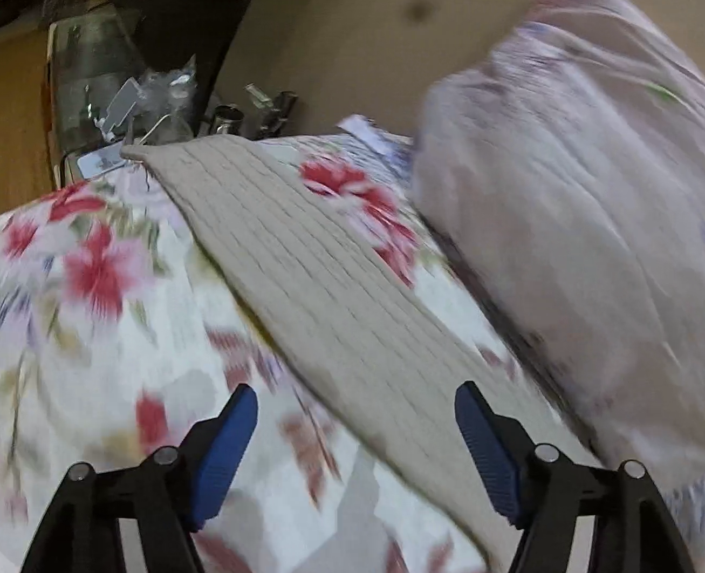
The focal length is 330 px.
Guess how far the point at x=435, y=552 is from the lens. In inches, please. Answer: 5.6 inches
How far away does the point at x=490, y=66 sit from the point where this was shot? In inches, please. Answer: 8.7 inches
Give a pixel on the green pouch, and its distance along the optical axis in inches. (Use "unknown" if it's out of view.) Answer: unknown
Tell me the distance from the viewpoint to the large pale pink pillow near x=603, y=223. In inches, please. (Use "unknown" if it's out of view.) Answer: 7.0 inches
